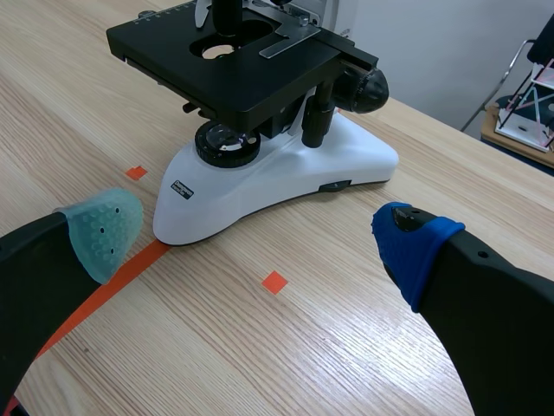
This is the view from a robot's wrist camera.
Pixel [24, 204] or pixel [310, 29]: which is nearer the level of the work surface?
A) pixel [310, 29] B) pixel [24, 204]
B)

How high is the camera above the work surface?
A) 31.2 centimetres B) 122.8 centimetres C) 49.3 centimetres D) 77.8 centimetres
A)

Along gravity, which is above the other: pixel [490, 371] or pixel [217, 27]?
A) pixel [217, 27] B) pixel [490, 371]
B)

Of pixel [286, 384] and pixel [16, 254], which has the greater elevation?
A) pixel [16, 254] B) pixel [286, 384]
A)

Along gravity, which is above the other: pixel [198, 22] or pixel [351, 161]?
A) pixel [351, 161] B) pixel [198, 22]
B)

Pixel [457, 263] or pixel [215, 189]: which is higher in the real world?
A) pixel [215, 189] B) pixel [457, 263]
B)

